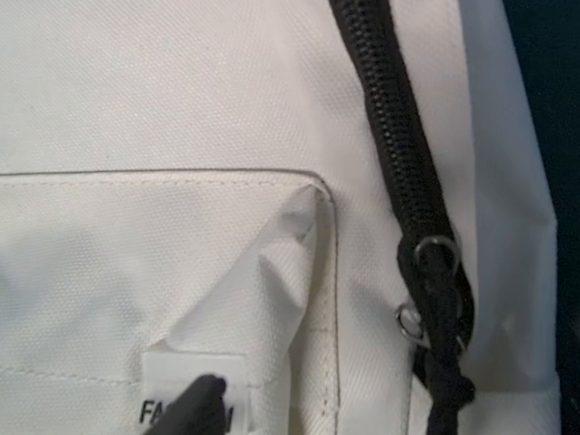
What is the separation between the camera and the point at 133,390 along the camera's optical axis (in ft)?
0.61

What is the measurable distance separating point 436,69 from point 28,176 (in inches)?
5.73

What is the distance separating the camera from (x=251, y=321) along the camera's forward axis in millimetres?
152

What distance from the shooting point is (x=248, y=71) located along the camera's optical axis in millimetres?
141

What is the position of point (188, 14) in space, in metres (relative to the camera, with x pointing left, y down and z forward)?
(0.027, -0.052, 0.142)

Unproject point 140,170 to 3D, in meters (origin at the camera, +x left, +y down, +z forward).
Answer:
(0.043, -0.015, 0.169)

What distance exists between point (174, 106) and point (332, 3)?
0.217ft

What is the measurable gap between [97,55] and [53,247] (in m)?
0.06

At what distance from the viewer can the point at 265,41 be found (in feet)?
0.44

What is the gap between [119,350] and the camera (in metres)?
0.19

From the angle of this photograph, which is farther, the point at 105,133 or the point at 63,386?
the point at 63,386

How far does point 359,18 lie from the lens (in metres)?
0.10

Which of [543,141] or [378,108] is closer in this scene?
[378,108]

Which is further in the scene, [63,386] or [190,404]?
[63,386]

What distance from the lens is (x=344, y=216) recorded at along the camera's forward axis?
0.477ft

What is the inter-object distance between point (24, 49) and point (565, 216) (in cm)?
17.7

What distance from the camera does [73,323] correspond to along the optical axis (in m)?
0.19

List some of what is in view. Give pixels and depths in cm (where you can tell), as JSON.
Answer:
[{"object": "pull cord", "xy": [440, 404]}, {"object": "FASHION label", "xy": [176, 371], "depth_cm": 17.0}, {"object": "slider", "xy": [433, 248]}]
